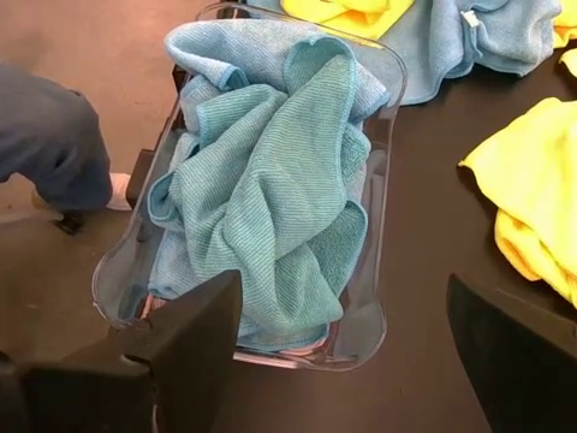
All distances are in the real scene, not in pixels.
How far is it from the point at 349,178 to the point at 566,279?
0.259 metres

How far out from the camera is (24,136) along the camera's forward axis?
632 millimetres

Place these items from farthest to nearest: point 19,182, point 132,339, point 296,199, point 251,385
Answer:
point 19,182, point 251,385, point 296,199, point 132,339

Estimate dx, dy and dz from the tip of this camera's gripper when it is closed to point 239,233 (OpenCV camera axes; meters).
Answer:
(-0.044, -0.010, 0.112)

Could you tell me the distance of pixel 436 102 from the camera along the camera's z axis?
0.444 meters

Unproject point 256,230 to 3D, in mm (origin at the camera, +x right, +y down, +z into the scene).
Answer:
(-17, 8, 220)

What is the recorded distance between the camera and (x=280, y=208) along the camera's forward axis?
228mm

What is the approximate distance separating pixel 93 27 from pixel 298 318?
157.5 cm

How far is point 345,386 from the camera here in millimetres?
318

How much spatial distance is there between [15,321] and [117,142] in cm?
57.2

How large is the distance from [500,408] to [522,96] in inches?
19.26

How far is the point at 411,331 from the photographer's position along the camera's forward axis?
341 mm

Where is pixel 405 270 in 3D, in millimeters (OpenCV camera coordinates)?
(111, 51, 362)

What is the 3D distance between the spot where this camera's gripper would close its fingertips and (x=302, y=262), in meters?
0.122

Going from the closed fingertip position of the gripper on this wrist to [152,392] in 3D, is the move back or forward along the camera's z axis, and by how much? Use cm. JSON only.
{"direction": "back", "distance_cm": 5.1}

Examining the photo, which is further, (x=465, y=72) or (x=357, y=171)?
(x=465, y=72)

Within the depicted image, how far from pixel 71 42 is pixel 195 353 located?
1.632 metres

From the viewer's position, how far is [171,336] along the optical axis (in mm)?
67

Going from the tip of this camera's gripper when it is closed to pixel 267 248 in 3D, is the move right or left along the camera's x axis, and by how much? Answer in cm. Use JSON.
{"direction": "left", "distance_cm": 2.9}

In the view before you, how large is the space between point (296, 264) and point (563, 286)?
28.6cm

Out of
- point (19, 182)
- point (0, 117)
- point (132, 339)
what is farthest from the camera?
point (19, 182)

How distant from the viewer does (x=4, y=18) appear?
140.3 centimetres

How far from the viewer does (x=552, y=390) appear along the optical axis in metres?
0.065

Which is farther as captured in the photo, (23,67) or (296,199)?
(23,67)

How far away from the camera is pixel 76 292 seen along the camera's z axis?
106.9 cm

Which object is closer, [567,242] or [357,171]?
[357,171]

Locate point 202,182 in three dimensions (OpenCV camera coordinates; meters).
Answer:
(-0.050, -0.020, 0.235)
